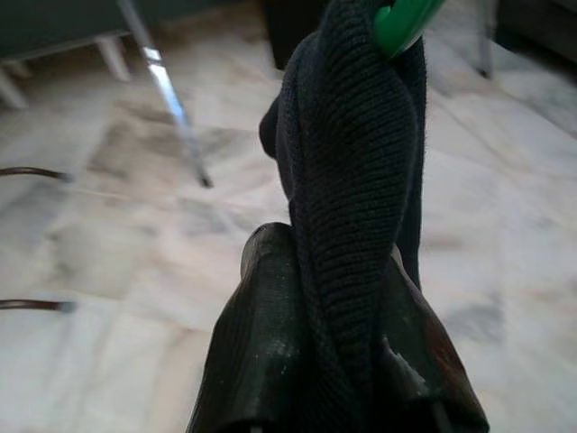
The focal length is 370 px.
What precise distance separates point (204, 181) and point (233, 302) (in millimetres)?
1013

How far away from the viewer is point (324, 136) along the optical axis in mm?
63

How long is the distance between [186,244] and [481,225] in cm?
75.5

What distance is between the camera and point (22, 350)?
0.818m

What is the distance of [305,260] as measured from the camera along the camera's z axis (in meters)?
0.063

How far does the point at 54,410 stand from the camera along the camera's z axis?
758 mm

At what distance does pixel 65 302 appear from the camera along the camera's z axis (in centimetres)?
86.2

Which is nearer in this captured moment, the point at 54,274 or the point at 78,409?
the point at 78,409

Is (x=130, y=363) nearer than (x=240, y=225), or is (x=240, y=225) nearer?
(x=130, y=363)

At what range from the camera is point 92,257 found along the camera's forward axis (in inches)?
36.48

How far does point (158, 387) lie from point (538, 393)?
2.599 ft

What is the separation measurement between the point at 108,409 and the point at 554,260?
1.058 metres

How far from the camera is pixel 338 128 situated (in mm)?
61

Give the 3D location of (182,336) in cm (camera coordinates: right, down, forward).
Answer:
(-24.6, 27.3, 80.7)

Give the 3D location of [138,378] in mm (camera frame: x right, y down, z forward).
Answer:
(-331, 351, 773)

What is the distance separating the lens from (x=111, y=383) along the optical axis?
77.2 cm

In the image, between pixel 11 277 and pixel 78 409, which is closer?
pixel 78 409

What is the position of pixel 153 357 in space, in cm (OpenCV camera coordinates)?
(-30.4, 31.3, 79.0)

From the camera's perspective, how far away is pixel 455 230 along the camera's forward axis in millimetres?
916

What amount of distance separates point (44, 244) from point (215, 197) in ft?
1.533

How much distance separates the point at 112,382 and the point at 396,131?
0.901m
